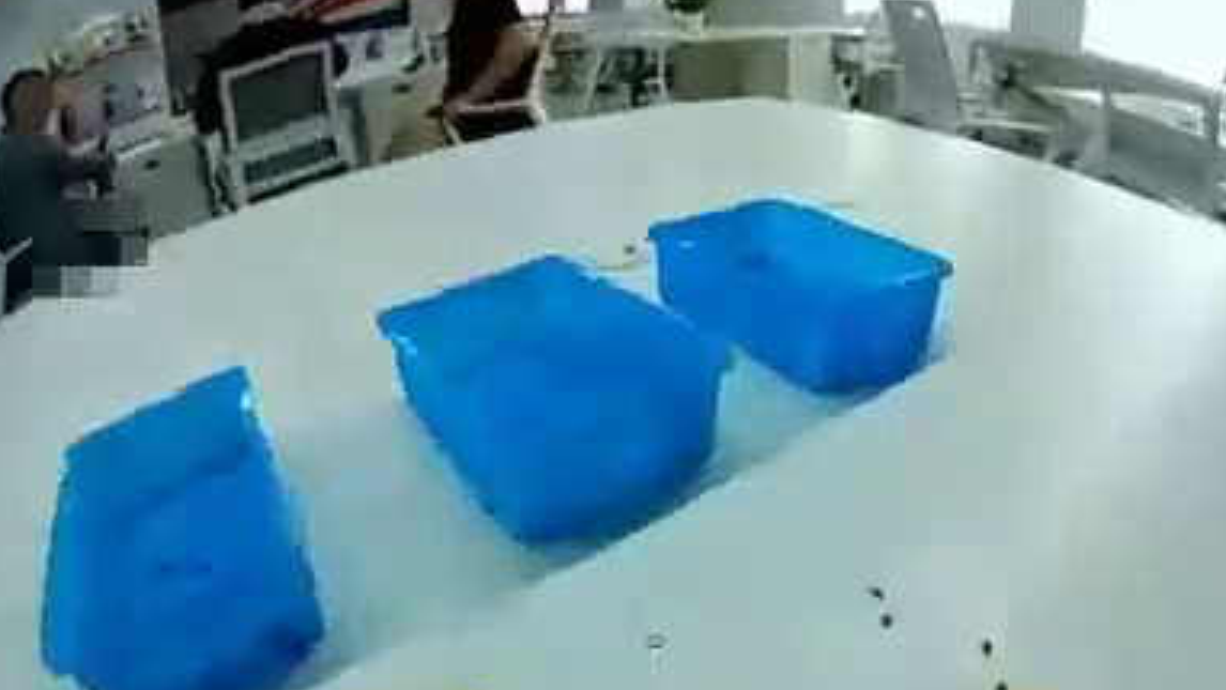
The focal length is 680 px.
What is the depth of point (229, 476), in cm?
30.1
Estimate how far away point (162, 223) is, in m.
2.10
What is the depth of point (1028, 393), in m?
0.37
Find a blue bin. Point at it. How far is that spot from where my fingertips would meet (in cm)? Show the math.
Where the fingertips would meet: at (683, 665), depth ≈ 12.4 cm
Blue bin: at (836, 341), depth ≈ 34.7 cm
Forward = object depth − fingertip depth = 34.7 − 12.4 = 22.3 cm
Right of the fingertips ≈ 7.5 cm
Down from the fingertips ≈ -8.3 cm
Straight-line distance = √(forward² + right² + down²) = √(22.3² + 7.5² + (-8.3)²) = 24.9 cm
